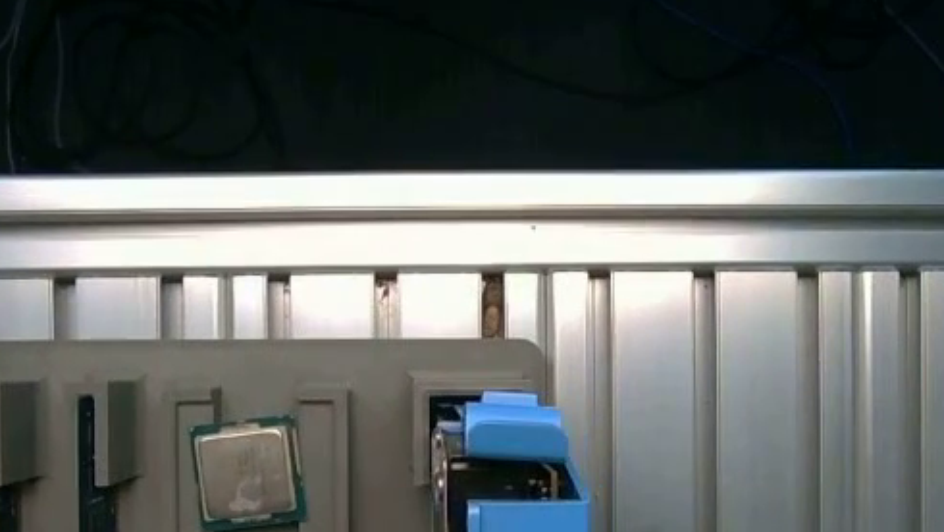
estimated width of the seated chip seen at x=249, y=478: 3.5 centimeters
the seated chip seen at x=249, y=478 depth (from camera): 26.4 centimeters
